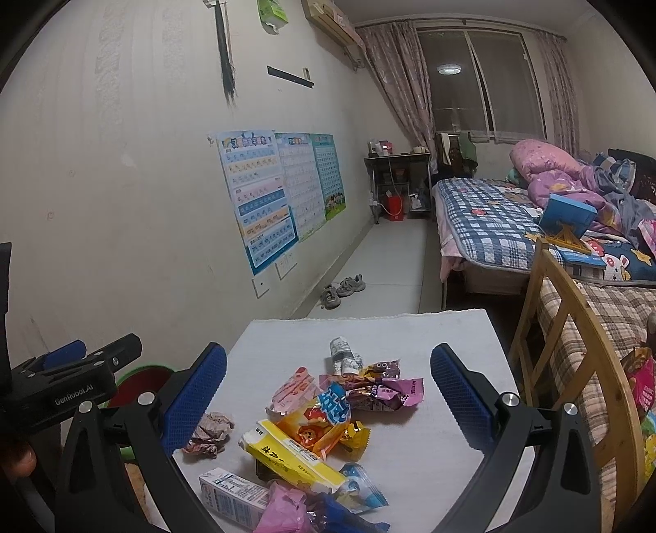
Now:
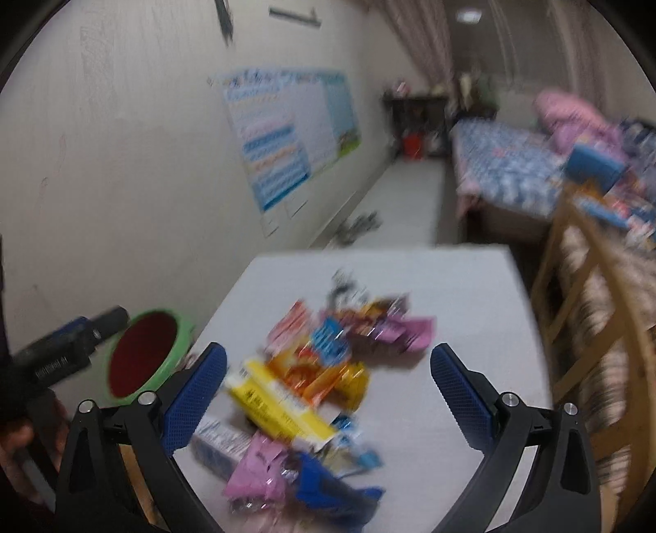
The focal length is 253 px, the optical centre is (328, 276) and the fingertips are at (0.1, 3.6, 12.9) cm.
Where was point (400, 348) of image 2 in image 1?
[396, 404]
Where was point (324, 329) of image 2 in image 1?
[330, 391]
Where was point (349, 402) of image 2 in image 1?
[352, 454]
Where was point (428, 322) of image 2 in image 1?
[420, 381]
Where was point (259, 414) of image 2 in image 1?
[279, 465]
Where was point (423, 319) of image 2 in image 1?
[415, 378]
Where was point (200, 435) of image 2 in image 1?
[216, 485]
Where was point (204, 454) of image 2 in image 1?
[218, 503]
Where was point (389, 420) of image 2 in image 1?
[389, 467]
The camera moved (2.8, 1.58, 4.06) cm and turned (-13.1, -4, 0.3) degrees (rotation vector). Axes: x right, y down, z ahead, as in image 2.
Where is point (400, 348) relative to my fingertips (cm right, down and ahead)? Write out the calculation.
Match in image 1: (396, 404)
Lens distortion: too large to triangulate
Depth by eye ≈ 27.5 cm
Right of the camera ≈ 8.3 cm
Down from the camera ≈ 8.3 cm
Offset = (right, down, depth) − fingertips = (8.3, 8.3, 27.5) − (0.1, 3.6, 12.9) = (8.2, 4.7, 14.6) cm
Between the fingers? no
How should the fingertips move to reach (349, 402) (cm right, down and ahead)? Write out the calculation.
Match in image 1: (352, 454)
Lens distortion: too large to triangulate
Depth by eye ≈ 25.3 cm
Right of the camera ≈ 2.3 cm
Down from the camera ≈ 13.9 cm
Offset = (right, down, depth) − fingertips = (2.3, 13.9, 25.3) − (0.1, 3.6, 12.9) = (2.2, 10.3, 12.4) cm
Between the fingers? no
